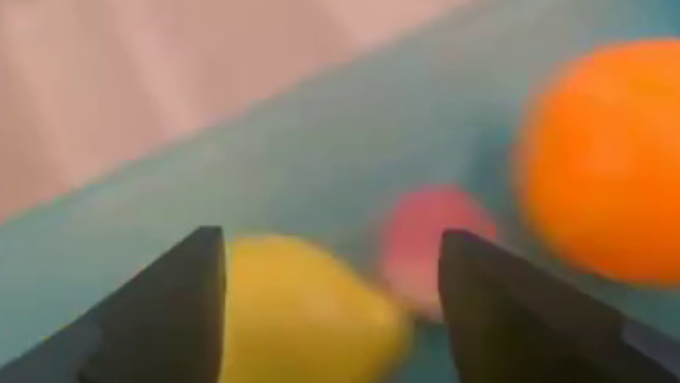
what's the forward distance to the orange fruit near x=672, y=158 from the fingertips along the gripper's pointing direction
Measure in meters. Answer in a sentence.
That'd be 0.022m.
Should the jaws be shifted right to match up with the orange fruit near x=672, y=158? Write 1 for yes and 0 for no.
1
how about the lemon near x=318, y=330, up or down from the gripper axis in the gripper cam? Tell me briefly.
Down.
